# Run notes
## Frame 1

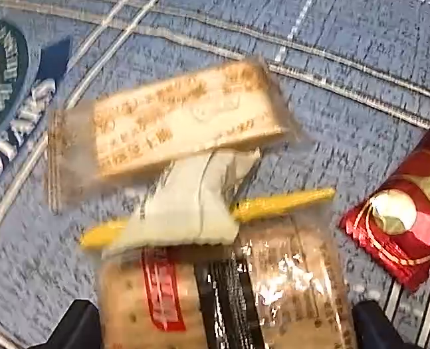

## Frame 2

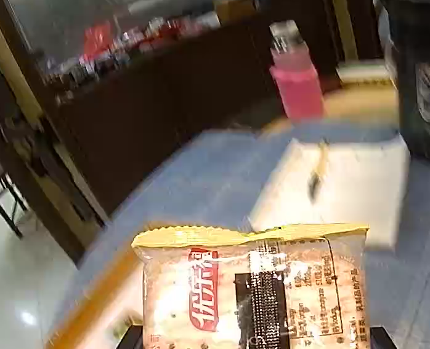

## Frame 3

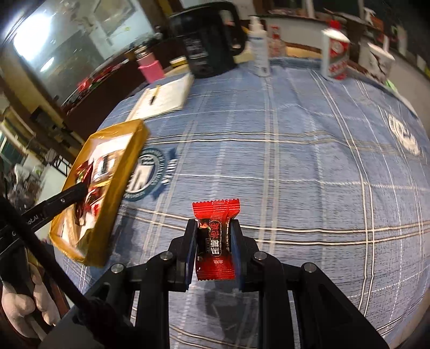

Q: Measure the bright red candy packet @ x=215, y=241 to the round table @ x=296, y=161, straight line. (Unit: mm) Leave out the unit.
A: 177
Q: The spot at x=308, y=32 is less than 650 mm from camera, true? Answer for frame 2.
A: no
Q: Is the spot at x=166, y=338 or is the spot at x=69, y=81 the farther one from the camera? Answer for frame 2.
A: spot at x=69, y=81
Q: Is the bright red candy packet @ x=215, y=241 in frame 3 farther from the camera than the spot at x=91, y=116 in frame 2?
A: no
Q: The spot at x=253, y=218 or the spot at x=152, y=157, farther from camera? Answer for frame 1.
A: spot at x=152, y=157
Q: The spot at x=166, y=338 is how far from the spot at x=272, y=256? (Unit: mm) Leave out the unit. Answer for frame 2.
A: 40
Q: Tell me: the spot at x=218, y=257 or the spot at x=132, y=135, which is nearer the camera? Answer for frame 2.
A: spot at x=218, y=257
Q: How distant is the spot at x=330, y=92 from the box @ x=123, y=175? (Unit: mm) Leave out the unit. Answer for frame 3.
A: 490
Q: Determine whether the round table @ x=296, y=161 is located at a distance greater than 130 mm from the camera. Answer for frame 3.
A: yes
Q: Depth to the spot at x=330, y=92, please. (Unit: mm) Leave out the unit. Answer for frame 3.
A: 280
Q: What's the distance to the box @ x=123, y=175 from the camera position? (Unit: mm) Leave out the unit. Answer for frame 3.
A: 277
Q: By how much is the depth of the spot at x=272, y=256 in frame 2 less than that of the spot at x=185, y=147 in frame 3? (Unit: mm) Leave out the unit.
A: 181
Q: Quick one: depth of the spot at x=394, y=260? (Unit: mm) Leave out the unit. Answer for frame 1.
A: 118
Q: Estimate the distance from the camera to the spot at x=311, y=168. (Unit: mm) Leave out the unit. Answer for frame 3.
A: 209
